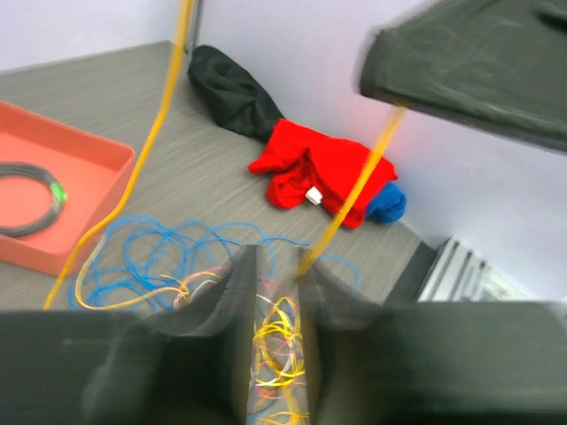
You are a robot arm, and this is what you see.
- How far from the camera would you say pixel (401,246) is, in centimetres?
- 61.7 cm.
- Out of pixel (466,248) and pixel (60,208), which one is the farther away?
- Pixel (466,248).
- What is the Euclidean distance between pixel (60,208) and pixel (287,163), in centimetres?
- 32.8 cm.
